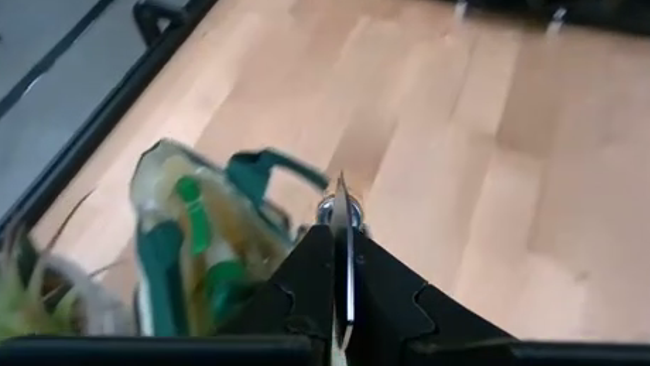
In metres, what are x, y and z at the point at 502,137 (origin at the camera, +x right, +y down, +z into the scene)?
(0.175, -0.045, 0.467)

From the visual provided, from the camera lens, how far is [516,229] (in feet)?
1.359

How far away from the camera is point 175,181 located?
0.287 metres

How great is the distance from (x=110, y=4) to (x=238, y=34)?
1795mm

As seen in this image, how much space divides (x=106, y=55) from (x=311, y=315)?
80.38 inches

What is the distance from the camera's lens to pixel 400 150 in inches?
18.27

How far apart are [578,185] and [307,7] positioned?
378 millimetres

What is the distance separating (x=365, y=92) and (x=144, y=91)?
257 mm

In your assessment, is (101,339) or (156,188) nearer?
(101,339)

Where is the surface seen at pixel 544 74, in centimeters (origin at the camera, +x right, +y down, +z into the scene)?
(23.8, -11.9, 51.1)

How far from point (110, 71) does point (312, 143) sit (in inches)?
62.63

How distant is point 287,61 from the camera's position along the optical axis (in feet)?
1.767

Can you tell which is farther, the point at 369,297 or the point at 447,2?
the point at 447,2

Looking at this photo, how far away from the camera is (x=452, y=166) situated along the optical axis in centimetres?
45.2

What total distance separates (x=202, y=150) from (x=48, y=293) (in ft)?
0.798

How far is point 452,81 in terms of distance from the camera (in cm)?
51.1

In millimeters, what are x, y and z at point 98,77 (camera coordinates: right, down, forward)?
(-909, -424, 1745)

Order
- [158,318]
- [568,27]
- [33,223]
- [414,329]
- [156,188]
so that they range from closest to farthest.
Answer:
[414,329] < [158,318] < [156,188] < [33,223] < [568,27]

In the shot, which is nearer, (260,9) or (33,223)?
(33,223)

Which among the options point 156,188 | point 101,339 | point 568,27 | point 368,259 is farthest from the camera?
point 568,27

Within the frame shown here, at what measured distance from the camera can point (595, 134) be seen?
465mm

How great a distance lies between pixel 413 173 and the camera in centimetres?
44.9

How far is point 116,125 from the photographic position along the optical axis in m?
0.494
